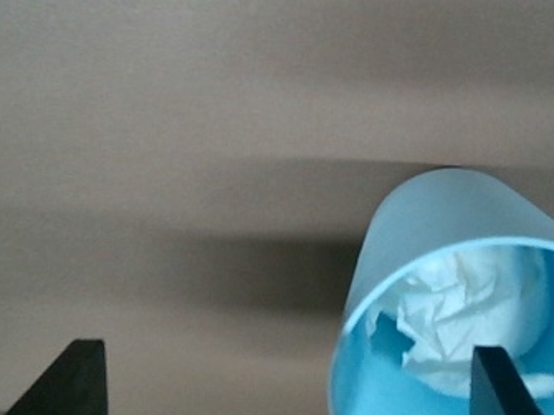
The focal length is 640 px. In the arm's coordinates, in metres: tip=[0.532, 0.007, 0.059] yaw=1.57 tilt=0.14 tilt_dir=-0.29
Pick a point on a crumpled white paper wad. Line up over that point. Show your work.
Crumpled white paper wad: pixel (465, 318)
Going straight down, the gripper lands at: (307, 274)
Gap right in the image ≈ 0.049 m
Gap up in the image ≈ 0.005 m (measured parallel to the ground, though from here the point appears below the landing spot)
Image right, in the arm's axes = (cos(yaw), sin(yaw)) = (cos(1.57), sin(1.57)) = (0.001, 1.000)
Image up, in the arm's axes = (-sin(yaw), cos(yaw)) = (-1.000, 0.001)
Move = gap right × image right + gap up × image up = 0.049 × (0.001, 1.000) + 0.005 × (-1.000, 0.001) = (-0.005, 0.049) m
Target = tip + move = (0.532, 0.007) + (-0.005, 0.049) = (0.527, 0.056) m
Length of the move = √((-0.005)² + 0.049²) = 0.049 m
Already lined up (within 0.02 m)? 0.049 ≥ 0.02, so no
